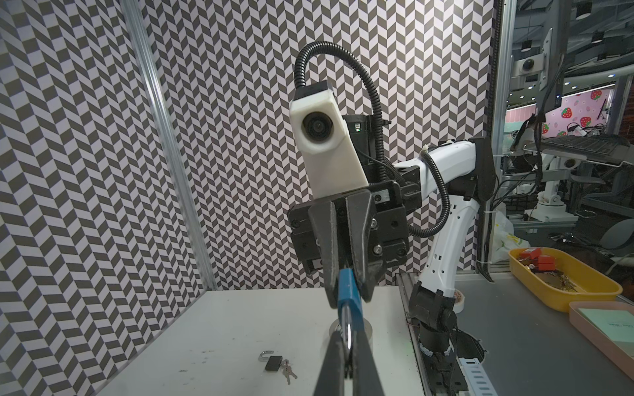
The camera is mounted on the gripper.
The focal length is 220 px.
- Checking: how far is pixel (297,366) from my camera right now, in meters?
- 0.501 meters
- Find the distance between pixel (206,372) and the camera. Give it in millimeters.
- 505 millimeters
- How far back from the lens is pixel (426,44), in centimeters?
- 62.5 centimeters
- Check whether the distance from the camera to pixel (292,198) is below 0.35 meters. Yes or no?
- no
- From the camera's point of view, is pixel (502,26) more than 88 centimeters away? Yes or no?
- no
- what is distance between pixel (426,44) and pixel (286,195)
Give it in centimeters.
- 60.1 centimeters
